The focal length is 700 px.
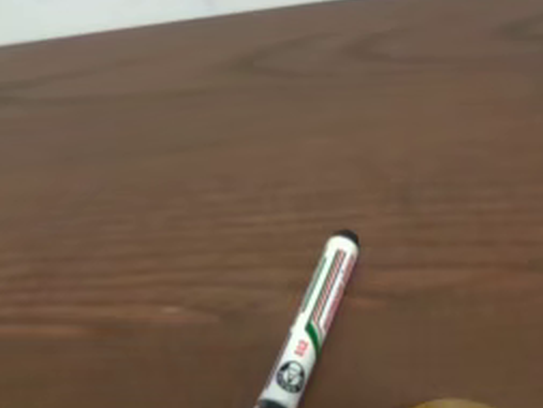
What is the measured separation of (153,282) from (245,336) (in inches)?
2.44

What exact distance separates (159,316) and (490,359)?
0.15m

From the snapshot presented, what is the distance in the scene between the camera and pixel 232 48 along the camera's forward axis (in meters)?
0.55

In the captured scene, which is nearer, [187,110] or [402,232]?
[402,232]

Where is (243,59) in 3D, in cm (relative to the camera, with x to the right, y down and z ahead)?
(-2.2, -11.2, 53.0)

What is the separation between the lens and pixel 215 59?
0.54m

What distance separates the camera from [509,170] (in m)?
0.38

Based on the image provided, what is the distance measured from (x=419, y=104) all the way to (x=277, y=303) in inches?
7.38

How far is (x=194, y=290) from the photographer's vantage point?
0.34 meters

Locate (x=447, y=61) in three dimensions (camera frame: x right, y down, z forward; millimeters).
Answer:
(123, -100, 484)

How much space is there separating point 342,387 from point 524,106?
0.23 metres

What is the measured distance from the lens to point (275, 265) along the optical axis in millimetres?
345

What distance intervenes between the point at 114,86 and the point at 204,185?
159 mm

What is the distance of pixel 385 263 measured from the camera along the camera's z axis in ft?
1.11

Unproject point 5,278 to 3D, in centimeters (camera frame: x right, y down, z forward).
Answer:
(-13.9, 3.8, 36.5)

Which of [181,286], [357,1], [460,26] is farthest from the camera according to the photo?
[357,1]

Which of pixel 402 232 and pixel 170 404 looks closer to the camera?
pixel 170 404

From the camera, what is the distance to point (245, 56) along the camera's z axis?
52.9 cm

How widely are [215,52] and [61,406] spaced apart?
32.4 cm

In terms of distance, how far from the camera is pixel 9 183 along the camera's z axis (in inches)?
17.19

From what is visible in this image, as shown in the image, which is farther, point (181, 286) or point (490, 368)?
point (181, 286)

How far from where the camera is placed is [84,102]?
0.51 meters

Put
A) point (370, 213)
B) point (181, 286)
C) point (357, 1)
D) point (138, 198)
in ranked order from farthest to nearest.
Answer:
point (357, 1) → point (138, 198) → point (370, 213) → point (181, 286)
